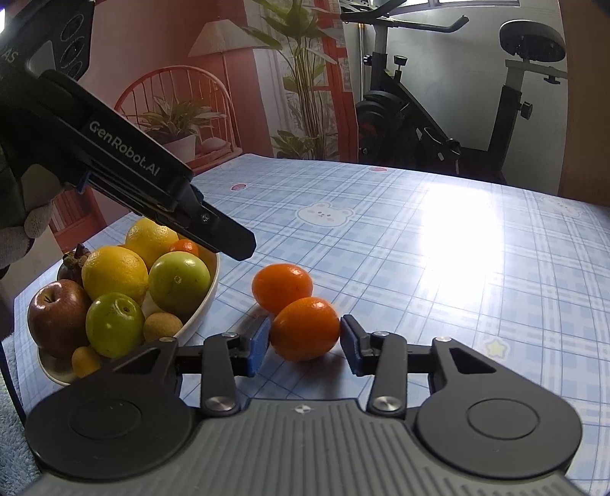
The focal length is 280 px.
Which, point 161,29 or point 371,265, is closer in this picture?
point 371,265

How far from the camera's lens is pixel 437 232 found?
0.255 metres

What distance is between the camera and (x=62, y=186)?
108 millimetres

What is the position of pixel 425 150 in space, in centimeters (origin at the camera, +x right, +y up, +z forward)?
(47.6, 38.5, 97.8)

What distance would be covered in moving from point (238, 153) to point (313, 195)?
2.226 feet

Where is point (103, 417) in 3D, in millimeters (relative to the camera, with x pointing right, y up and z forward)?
(-43, -36, 43)

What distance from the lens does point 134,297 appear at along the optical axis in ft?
0.646

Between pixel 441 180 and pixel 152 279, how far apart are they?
376mm

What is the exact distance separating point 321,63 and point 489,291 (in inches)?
41.40

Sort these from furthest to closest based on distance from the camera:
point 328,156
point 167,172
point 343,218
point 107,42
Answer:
point 328,156, point 107,42, point 343,218, point 167,172

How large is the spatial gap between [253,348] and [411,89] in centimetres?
145.1

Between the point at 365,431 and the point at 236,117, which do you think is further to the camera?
the point at 236,117

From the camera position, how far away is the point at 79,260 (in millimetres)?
206

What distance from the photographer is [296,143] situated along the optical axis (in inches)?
40.42

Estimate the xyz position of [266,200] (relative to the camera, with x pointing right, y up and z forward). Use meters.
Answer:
(-0.048, 0.068, 0.382)

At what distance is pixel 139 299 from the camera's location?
0.662 feet

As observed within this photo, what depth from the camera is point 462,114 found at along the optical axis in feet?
3.291

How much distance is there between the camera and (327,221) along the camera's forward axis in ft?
1.004

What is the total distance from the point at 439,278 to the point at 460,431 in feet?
0.584

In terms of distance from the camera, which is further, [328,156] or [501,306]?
[328,156]

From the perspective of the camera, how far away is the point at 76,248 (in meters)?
0.213

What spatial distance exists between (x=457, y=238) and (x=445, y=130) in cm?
114.4

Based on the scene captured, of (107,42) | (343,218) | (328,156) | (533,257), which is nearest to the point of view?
(533,257)
